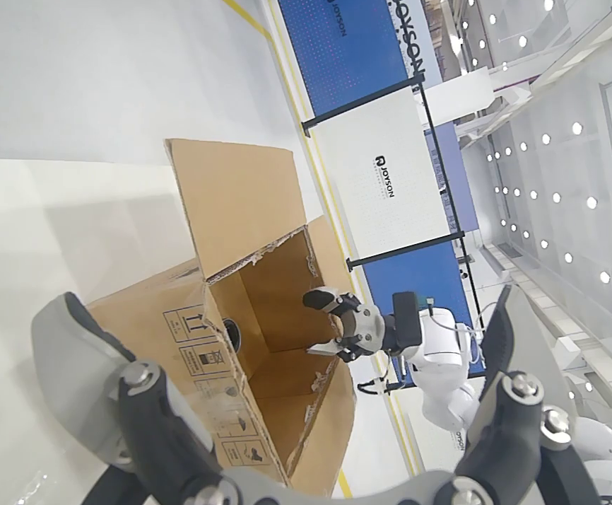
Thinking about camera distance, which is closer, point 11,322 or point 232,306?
point 11,322

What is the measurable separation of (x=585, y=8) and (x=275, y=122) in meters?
4.589

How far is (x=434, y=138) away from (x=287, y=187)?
282.9 cm

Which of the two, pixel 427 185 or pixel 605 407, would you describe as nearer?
pixel 427 185

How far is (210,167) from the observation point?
0.330 m

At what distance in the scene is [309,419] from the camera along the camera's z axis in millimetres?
437

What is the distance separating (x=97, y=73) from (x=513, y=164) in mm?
7337

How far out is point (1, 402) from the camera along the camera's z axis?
0.281 m

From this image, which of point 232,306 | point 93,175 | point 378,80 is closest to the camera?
point 93,175

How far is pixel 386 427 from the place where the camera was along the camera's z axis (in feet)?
10.959

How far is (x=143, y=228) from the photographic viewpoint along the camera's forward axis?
47.9 centimetres

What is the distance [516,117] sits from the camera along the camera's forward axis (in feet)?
21.472

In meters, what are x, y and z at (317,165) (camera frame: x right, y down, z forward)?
(0.117, -0.842, 3.376)

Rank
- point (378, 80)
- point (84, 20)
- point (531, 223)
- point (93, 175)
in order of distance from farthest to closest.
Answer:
point (531, 223) > point (378, 80) > point (84, 20) > point (93, 175)

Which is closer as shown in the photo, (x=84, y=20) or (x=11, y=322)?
(x=11, y=322)

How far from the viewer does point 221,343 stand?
304mm

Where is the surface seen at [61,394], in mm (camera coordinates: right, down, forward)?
(-58, 33, 81)

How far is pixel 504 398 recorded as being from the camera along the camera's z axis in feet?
0.243

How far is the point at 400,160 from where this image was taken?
3.050m

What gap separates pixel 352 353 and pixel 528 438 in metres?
0.429

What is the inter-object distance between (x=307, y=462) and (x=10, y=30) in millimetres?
1402

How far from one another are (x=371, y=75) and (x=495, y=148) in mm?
4959

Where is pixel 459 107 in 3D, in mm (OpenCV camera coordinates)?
(2236, -2117, 4842)
